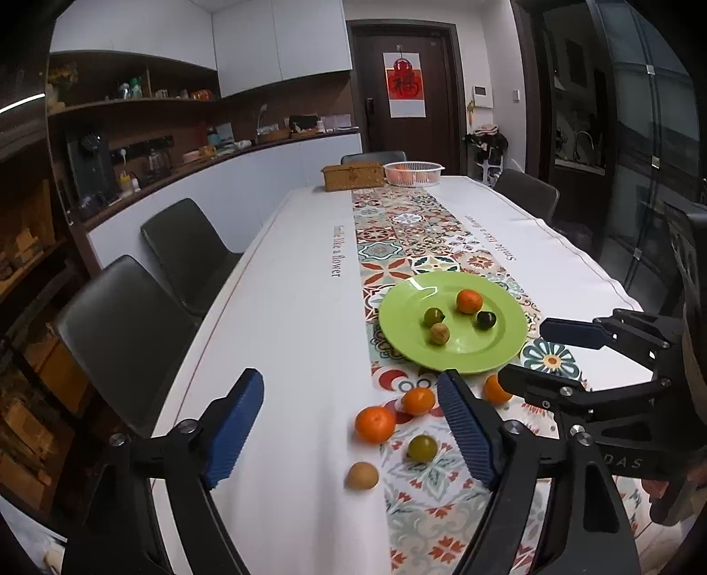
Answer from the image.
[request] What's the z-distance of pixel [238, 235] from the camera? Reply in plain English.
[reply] Pixel [238, 235] sits about 158.7 centimeters away.
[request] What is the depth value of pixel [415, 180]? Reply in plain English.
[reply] Roughly 100.3 centimeters from the viewpoint.
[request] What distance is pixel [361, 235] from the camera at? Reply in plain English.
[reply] Close to 66.8 centimeters.
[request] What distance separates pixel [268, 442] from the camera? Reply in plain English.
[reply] 26.2 centimeters, roughly.
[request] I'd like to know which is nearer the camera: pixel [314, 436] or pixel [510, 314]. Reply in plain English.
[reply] pixel [314, 436]
